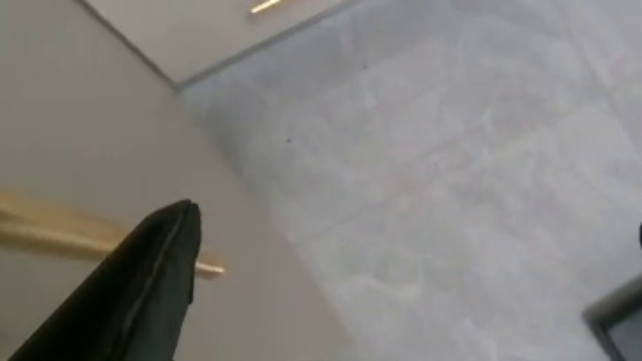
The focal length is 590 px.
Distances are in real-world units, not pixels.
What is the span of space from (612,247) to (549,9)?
37.3 cm

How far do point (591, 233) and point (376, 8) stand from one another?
1.513 ft

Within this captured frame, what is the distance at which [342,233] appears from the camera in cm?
85.6

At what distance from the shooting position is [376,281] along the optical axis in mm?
827

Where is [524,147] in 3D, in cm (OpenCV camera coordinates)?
(29.8, -4.8, 83.9)

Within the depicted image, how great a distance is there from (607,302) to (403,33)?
49.8cm

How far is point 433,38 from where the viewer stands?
898 millimetres

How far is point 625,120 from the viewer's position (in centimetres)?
82.3

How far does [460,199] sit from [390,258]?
5.26 inches

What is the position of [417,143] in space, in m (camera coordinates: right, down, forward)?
(0.143, -0.053, 0.866)

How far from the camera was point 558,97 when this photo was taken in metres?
0.849

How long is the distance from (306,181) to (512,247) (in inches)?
12.45

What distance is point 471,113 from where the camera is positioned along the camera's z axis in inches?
34.02

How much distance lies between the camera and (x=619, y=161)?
809 millimetres

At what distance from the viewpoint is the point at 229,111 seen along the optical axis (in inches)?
36.16

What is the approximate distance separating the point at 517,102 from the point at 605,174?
165 mm

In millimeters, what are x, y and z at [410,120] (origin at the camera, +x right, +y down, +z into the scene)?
(133, -88, 876)

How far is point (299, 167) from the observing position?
887 mm
